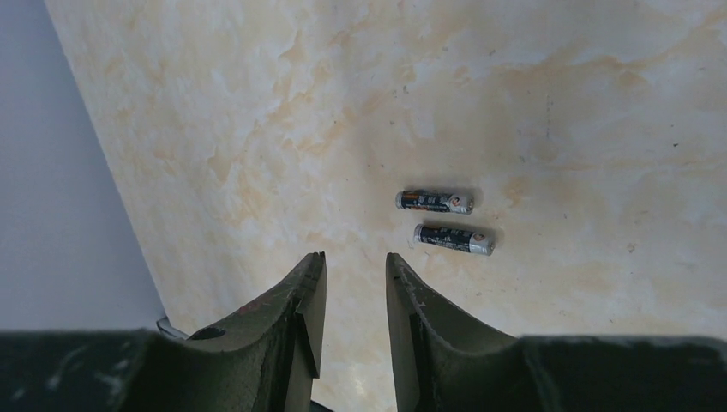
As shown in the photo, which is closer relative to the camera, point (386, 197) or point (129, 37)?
point (386, 197)

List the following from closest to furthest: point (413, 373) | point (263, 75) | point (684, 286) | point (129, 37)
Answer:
1. point (413, 373)
2. point (684, 286)
3. point (263, 75)
4. point (129, 37)

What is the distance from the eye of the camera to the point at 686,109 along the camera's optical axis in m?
0.123

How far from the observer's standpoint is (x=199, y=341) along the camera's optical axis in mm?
63

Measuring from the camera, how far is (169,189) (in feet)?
1.395

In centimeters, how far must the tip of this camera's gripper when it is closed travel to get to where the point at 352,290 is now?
12.7

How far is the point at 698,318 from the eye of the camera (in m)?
0.140

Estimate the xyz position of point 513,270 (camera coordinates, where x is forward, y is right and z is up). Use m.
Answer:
(0.183, 0.074, -0.031)

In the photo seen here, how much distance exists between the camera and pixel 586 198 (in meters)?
0.151

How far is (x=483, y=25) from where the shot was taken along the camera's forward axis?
15.5cm

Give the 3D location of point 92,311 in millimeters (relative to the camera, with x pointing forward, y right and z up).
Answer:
(576, -427, -161)

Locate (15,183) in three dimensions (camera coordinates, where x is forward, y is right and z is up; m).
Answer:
(0.513, -0.487, 0.035)

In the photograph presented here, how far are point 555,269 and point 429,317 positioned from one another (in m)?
0.113

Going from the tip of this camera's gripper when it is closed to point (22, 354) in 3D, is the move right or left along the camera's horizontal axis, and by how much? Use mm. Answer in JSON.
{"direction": "left", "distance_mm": 26}

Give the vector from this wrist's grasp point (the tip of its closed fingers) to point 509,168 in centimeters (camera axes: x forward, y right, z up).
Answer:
(1.9, 7.0, 3.9)

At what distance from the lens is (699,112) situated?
0.397 ft

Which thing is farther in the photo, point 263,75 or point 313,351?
point 263,75

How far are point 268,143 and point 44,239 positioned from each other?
0.482 m

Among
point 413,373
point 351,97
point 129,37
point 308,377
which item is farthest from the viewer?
point 129,37

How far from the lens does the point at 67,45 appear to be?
49.2cm

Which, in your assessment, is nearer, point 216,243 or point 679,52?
point 679,52

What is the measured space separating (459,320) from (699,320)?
12.3cm

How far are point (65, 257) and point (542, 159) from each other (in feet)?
2.184

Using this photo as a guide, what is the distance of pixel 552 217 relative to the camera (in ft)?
0.533

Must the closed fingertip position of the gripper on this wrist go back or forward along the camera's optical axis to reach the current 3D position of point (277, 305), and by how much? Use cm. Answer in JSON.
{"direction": "back", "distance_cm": 6.0}

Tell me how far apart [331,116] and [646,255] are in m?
0.172

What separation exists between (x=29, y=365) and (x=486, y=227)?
0.178 m
